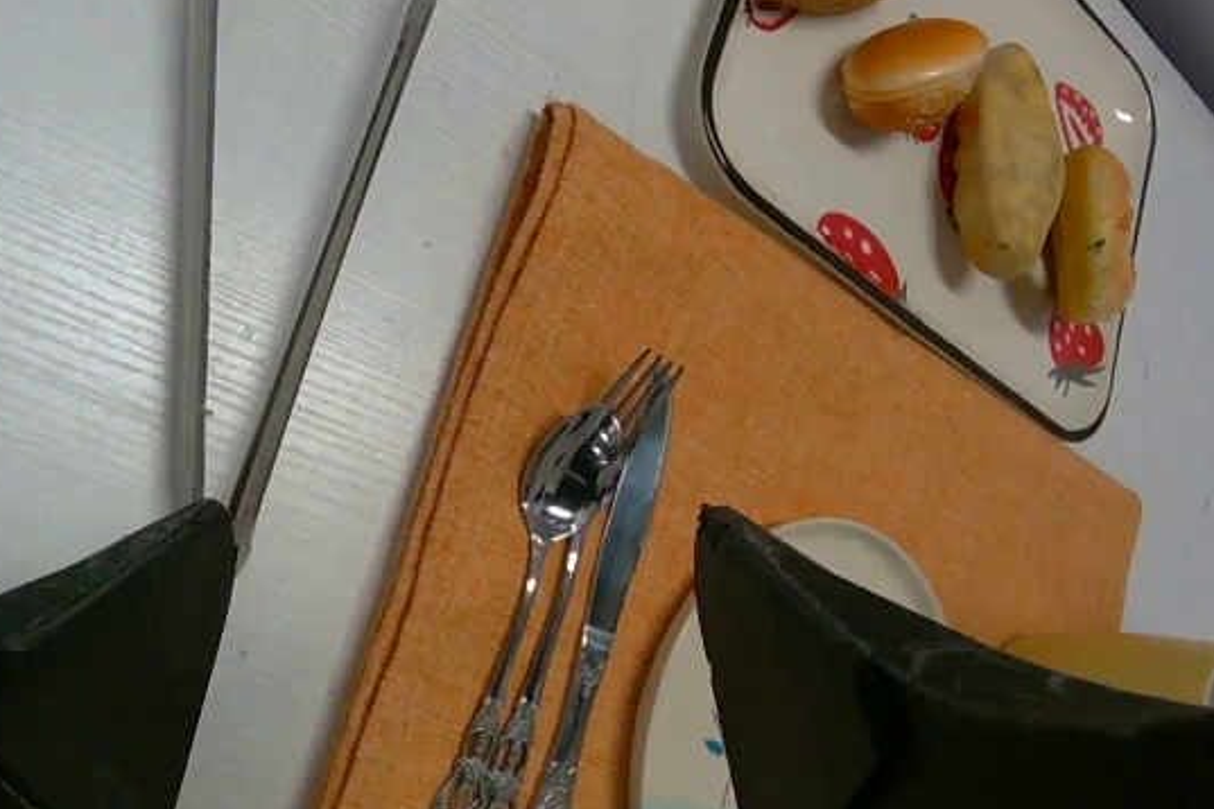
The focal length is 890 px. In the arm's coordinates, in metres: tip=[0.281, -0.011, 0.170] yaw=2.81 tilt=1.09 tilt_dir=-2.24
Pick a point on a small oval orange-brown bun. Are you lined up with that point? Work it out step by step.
Small oval orange-brown bun: pixel (912, 71)
Where the gripper would land if it went straight down: (216, 522)
Gap right in the picture: about 0.292 m
Gap up in the picture: about 0.205 m
Picture right, in the arm's axes = (cos(yaw), sin(yaw)) = (cos(2.81), sin(2.81)) = (-0.946, 0.326)
Picture up, in the arm's axes = (-sin(yaw), cos(yaw)) = (-0.326, -0.946)
Move = gap right * picture right + gap up * picture up = 0.292 * (-0.946, 0.326) + 0.205 * (-0.326, -0.946) = (-0.343, -0.099) m
Target = tip + move = (0.281, -0.011) + (-0.343, -0.099) = (-0.062, -0.110) m
Distance to move = sqrt((-0.343)^2 + (-0.099)^2) = 0.357 m
Lined up (within 0.02 m)? 0.357 >= 0.02, so no
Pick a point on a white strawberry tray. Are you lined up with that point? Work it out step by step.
White strawberry tray: pixel (862, 195)
Where the gripper would land if it went straight down: (216, 522)
Gap right in the picture: about 0.313 m
Gap up in the picture: about 0.164 m
Picture right, in the arm's axes = (cos(yaw), sin(yaw)) = (cos(2.81), sin(2.81)) = (-0.946, 0.326)
Picture up, in the arm's axes = (-sin(yaw), cos(yaw)) = (-0.326, -0.946)
Move = gap right * picture right + gap up * picture up = 0.313 * (-0.946, 0.326) + 0.164 * (-0.326, -0.946) = (-0.350, -0.053) m
Target = tip + move = (0.281, -0.011) + (-0.350, -0.053) = (-0.069, -0.064) m
Distance to move = sqrt((-0.350)^2 + (-0.053)^2) = 0.354 m
Lined up (within 0.02 m)? 0.354 >= 0.02, so no
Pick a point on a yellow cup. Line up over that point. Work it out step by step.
Yellow cup: pixel (1178, 670)
Where the gripper would land if it went straight down: (216, 522)
Gap right in the picture: about 0.414 m
Gap up in the picture: about -0.068 m
Picture right, in the arm's axes = (cos(yaw), sin(yaw)) = (cos(2.81), sin(2.81)) = (-0.946, 0.326)
Picture up, in the arm's axes = (-sin(yaw), cos(yaw)) = (-0.326, -0.946)
Move = gap right * picture right + gap up * picture up = 0.414 * (-0.946, 0.326) + (-0.068) * (-0.326, -0.946) = (-0.369, 0.199) m
Target = tip + move = (0.281, -0.011) + (-0.369, 0.199) = (-0.088, 0.188) m
Distance to move = sqrt((-0.369)^2 + 0.199^2) = 0.419 m
Lined up to begin with (within 0.02 m)? 0.419 >= 0.02, so no
